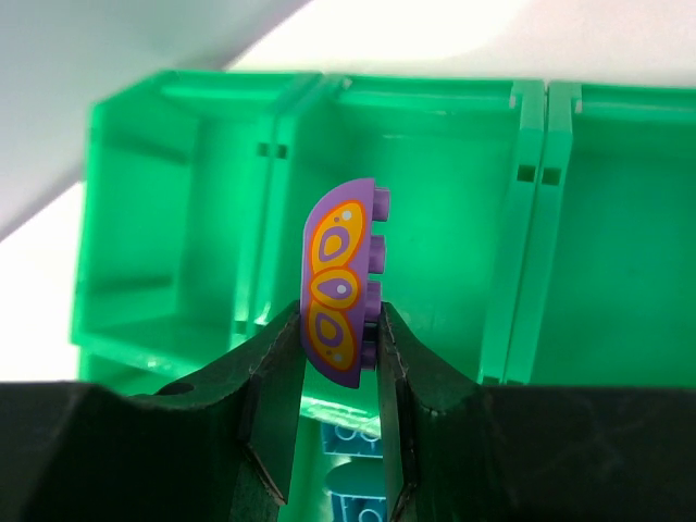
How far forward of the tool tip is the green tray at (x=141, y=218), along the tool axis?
11.1 centimetres
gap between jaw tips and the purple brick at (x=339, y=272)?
2.8 centimetres
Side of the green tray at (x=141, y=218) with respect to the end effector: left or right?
left
